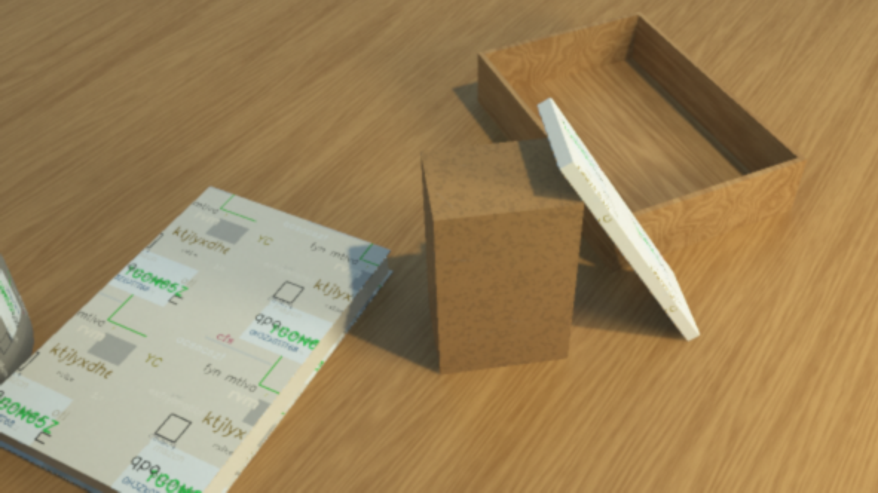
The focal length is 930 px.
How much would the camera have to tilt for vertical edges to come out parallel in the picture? Approx. 45°
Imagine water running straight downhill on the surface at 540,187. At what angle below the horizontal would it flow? Approx. 0°
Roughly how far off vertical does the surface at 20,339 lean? Approx. 3°
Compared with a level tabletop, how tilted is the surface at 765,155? Approx. 90°
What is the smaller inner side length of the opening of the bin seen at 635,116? Approx. 11.7 cm
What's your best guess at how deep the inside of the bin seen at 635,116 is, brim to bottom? Approx. 3.6 cm
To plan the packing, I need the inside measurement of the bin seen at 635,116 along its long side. Approx. 17.1 cm
